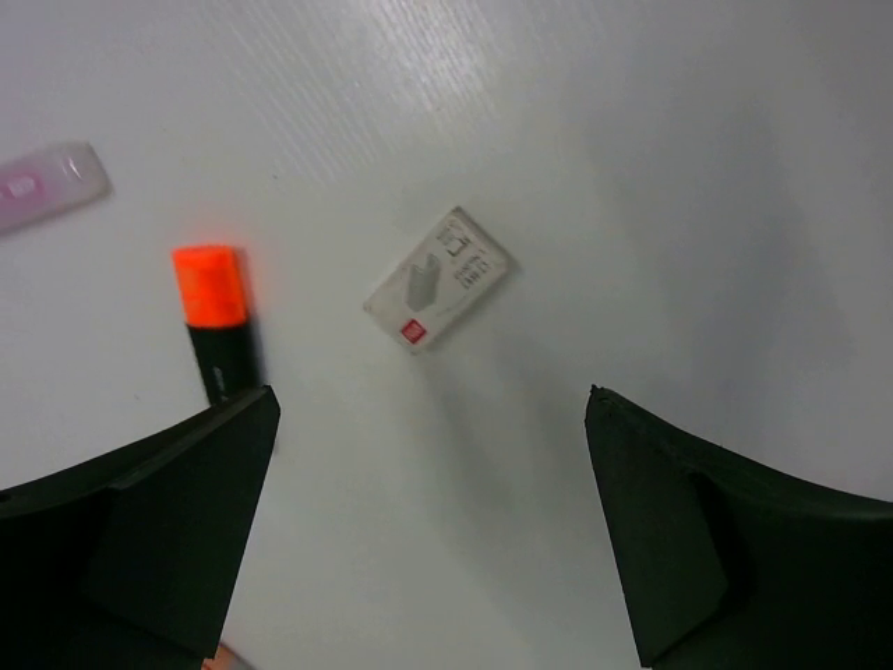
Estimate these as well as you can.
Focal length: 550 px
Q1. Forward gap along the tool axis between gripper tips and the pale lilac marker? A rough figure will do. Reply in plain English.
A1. Around 115 millimeters forward.

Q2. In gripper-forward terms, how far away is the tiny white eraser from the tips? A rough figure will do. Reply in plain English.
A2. The tiny white eraser is 71 millimeters ahead.

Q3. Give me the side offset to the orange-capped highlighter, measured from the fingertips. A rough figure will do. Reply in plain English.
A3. I'd say 93 millimeters to the left.

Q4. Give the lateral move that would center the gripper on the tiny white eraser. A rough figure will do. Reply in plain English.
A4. 2 millimeters to the right to line up with the tiny white eraser.

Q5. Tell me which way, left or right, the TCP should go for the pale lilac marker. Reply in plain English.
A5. Hmm, left.

